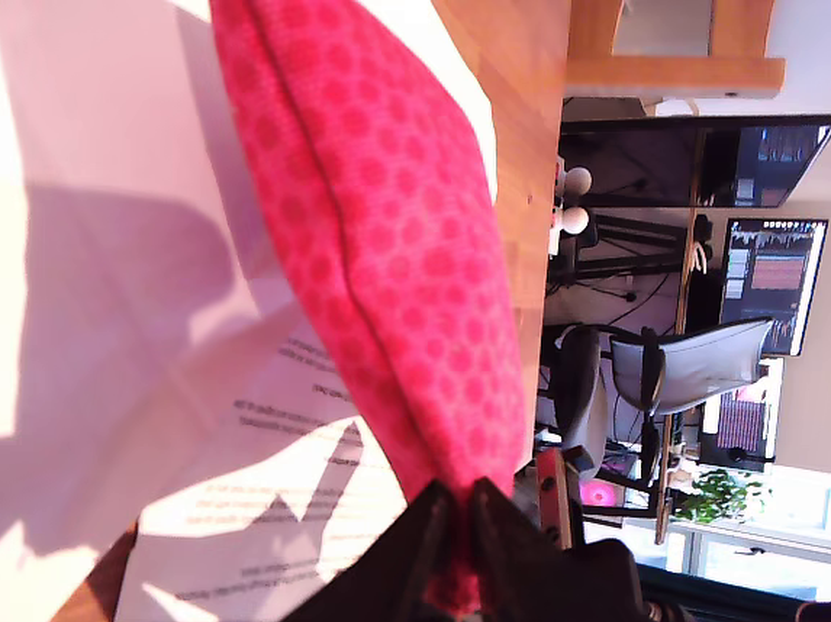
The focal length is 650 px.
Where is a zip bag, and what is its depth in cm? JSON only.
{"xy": [386, 232], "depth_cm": 12.5}
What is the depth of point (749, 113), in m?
1.086
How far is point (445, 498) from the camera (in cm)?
12.2
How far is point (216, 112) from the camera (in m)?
0.181
